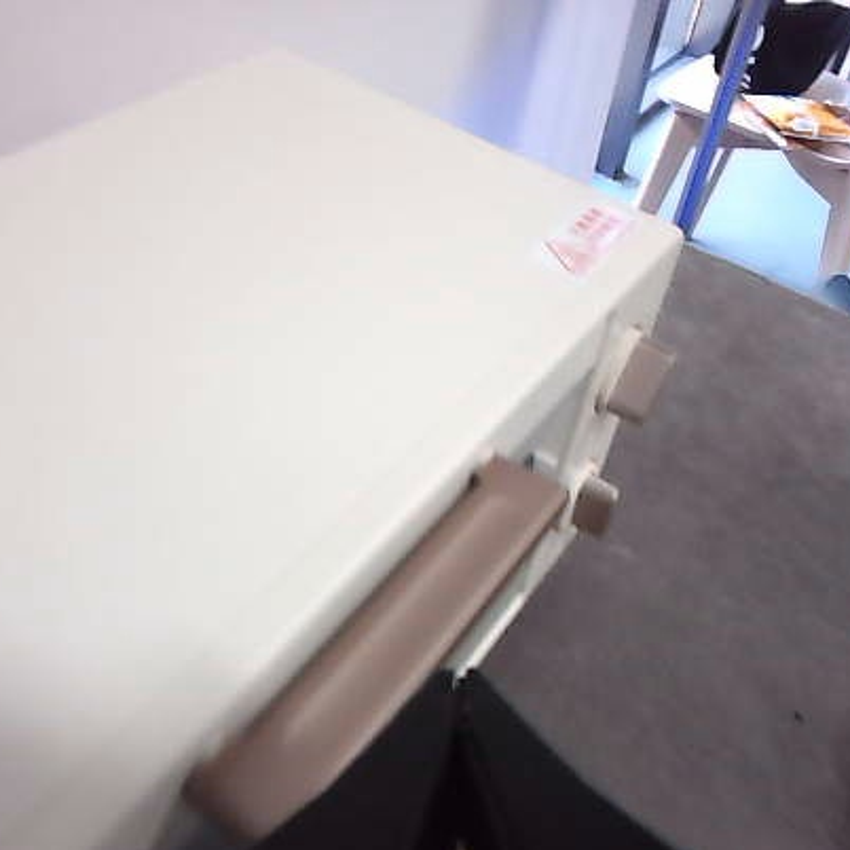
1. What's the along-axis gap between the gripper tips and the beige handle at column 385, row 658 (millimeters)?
101 millimeters
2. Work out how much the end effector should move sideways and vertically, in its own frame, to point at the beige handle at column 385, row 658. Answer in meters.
left: 0.018 meters and down: 0.045 meters
